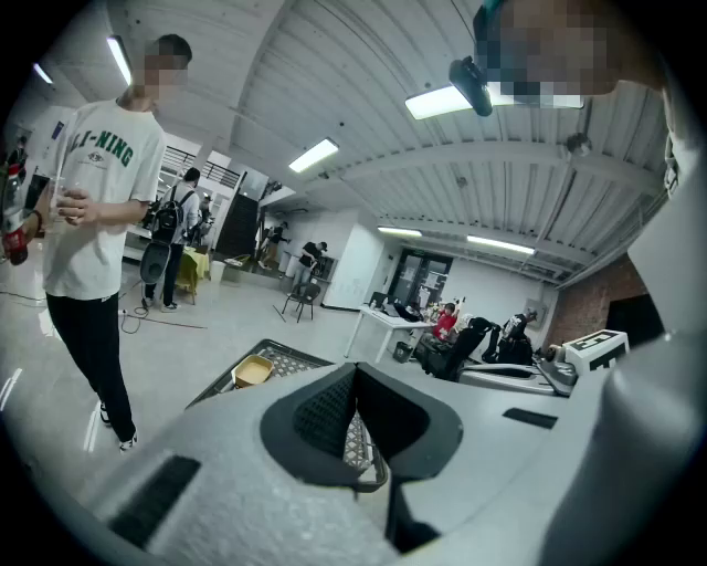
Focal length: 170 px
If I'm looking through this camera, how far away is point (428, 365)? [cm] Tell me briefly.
Maybe 171 centimetres.
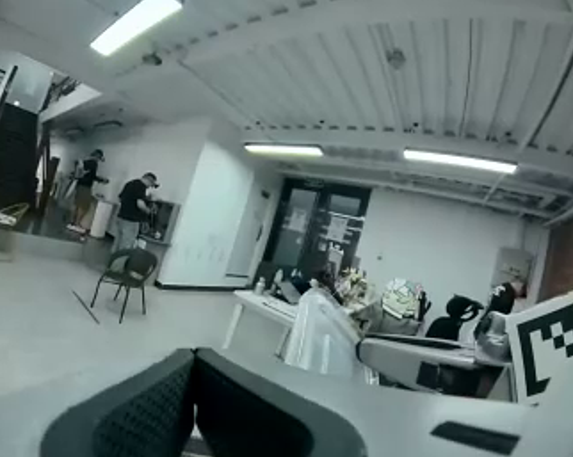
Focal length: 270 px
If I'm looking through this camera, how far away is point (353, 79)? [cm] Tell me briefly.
Maybe 259 centimetres.
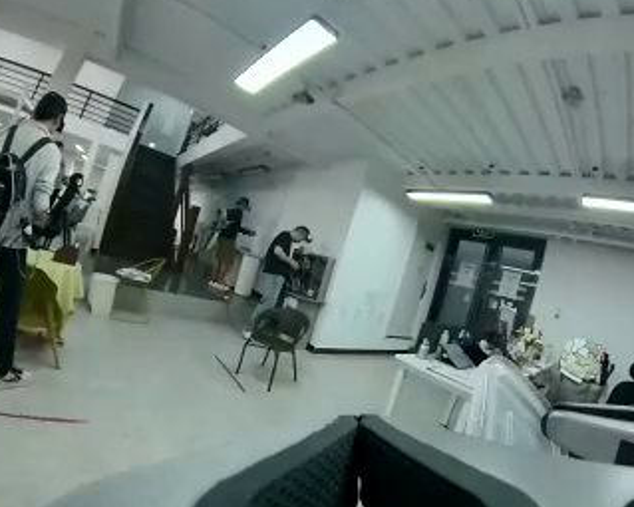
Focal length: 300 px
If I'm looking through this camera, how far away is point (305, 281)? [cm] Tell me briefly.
Maybe 425 centimetres.
